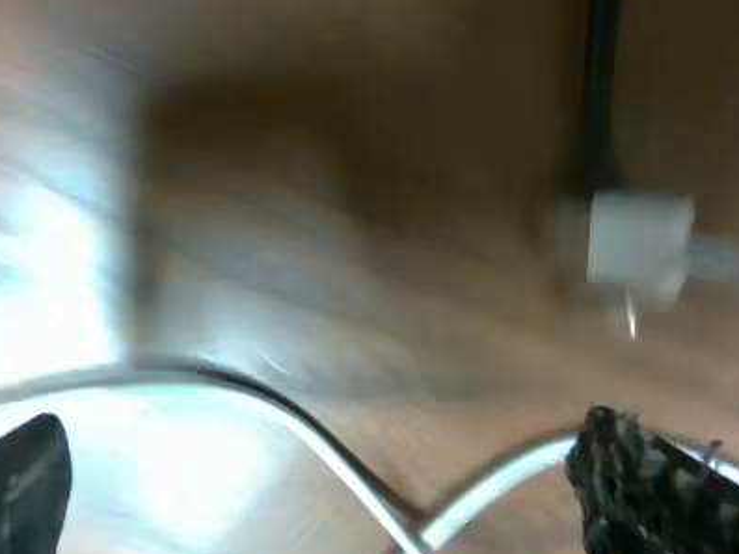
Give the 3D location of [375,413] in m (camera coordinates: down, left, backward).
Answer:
(0.027, -0.001, -0.123)

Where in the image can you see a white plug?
[622, 244]

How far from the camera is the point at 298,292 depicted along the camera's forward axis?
112 mm

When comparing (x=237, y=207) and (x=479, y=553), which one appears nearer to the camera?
(x=237, y=207)

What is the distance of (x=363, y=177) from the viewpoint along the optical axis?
0.106 meters

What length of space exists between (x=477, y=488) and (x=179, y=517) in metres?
0.063

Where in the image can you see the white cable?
(335, 456)

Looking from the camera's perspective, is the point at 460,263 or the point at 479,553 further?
the point at 479,553

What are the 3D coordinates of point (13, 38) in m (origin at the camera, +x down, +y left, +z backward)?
(-0.038, 0.057, -0.090)

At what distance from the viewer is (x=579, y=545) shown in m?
0.142

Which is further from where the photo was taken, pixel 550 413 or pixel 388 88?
pixel 550 413

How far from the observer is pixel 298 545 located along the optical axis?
0.131m

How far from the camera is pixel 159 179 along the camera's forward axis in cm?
10.1

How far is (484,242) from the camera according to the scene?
0.372 ft

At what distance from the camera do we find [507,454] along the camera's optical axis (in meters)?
0.131

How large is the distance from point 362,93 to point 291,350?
49 mm

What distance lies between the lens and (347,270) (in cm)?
11.2

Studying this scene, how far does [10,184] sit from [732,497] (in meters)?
0.114
